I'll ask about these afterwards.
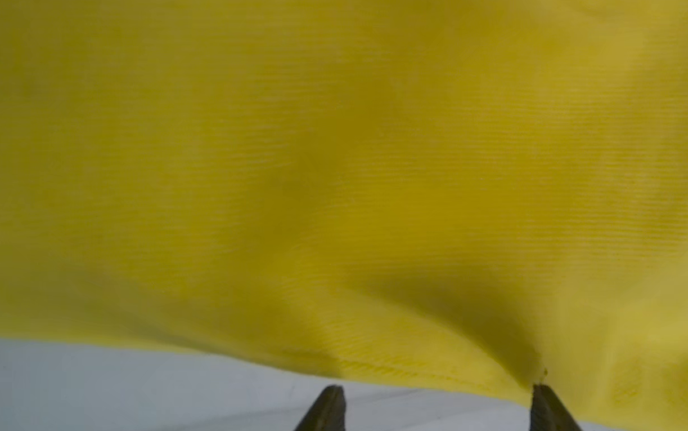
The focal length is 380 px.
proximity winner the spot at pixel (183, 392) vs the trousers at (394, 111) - the trousers at (394, 111)
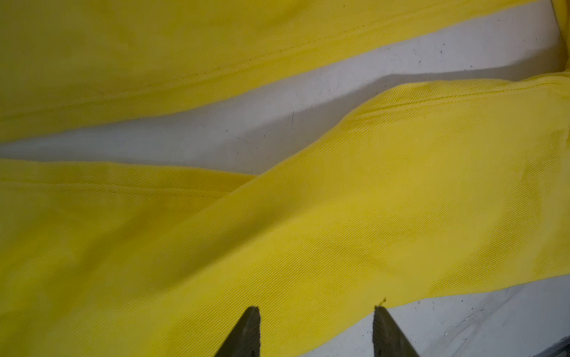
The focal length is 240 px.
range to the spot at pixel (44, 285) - 140 mm
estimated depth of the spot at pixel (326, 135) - 153 mm
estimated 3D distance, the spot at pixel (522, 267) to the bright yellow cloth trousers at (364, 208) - 176 mm
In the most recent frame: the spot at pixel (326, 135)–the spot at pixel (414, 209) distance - 85 mm
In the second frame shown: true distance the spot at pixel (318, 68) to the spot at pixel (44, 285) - 190 mm
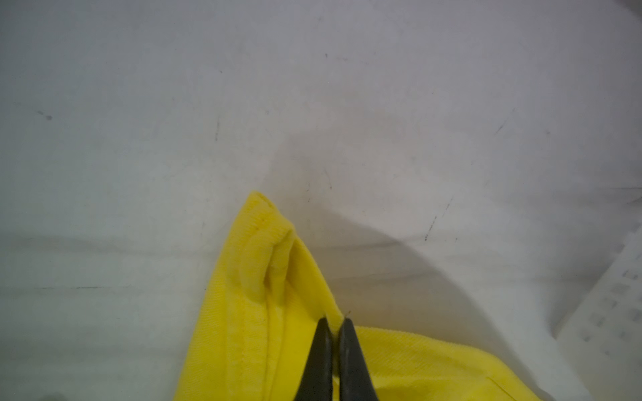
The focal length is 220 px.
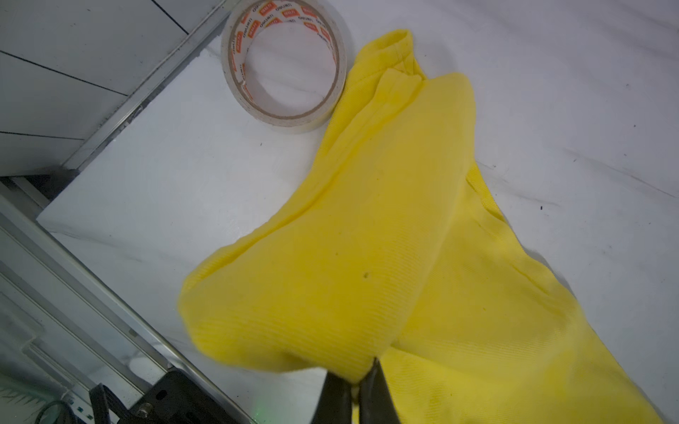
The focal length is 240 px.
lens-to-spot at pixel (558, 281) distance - 224 mm
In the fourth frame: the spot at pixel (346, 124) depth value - 188 mm
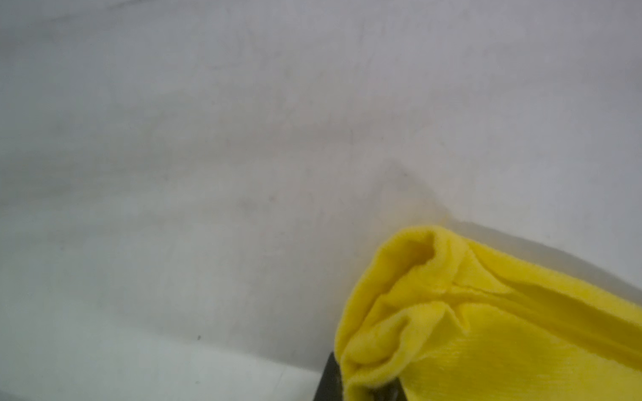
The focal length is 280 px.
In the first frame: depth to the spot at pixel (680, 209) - 85 mm
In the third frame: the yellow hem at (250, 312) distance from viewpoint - 125 mm
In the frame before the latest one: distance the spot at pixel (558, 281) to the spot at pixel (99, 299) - 415 mm
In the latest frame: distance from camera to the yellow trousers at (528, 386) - 87 mm
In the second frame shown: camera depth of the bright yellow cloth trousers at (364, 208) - 159 mm
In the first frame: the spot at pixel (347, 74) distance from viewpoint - 78 mm
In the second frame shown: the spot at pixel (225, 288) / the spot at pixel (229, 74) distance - 121 mm
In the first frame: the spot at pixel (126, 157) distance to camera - 82 mm
